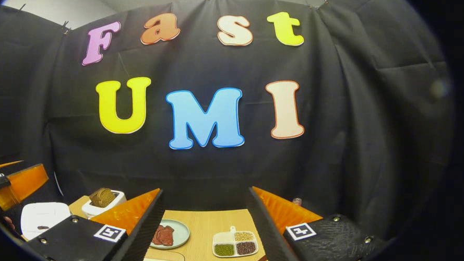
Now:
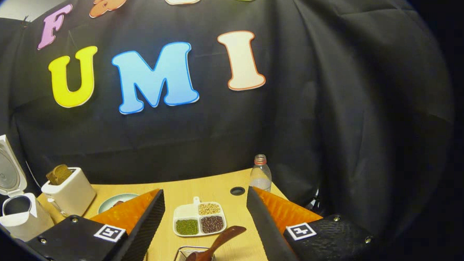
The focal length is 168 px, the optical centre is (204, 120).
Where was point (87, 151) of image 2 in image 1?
[130, 175]
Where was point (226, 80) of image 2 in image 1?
[270, 128]
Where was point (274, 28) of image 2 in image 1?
[316, 77]
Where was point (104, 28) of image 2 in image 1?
[156, 58]
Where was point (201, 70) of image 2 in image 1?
[248, 117]
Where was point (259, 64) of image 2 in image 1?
[300, 115]
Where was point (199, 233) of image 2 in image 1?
[235, 254]
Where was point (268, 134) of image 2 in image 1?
[299, 176]
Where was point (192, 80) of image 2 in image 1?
[240, 126]
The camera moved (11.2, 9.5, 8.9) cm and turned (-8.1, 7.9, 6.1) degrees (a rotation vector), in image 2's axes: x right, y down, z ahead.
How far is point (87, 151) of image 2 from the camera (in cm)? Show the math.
In image 1: (130, 175)
Lens distortion: too large to triangulate
Depth by eye ≈ 66.7 cm
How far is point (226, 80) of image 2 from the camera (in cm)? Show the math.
In image 1: (270, 128)
Lens distortion: too large to triangulate
Depth by eye ≈ 70.4 cm
